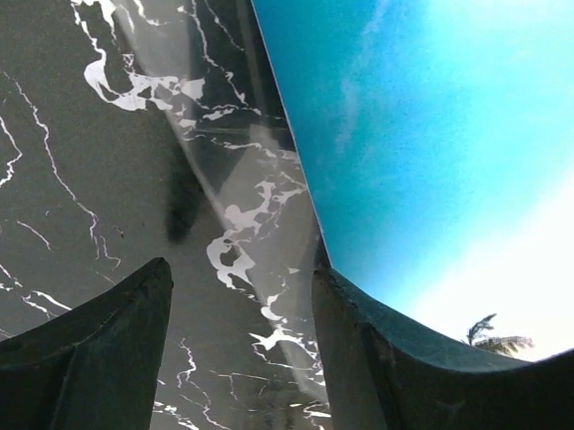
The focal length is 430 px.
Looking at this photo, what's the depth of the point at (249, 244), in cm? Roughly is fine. Close to 15 cm.
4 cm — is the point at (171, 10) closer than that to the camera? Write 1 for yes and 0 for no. 0
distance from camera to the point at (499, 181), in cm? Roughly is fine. 12 cm.
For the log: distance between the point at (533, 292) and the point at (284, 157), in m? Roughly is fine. It's about 0.10 m.
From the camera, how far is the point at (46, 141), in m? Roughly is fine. Looks like 0.12 m.
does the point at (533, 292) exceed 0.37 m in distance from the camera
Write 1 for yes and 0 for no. 0
